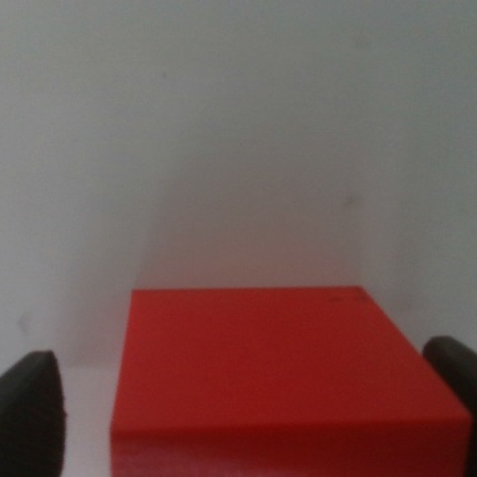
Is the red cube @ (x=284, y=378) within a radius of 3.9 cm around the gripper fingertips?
yes
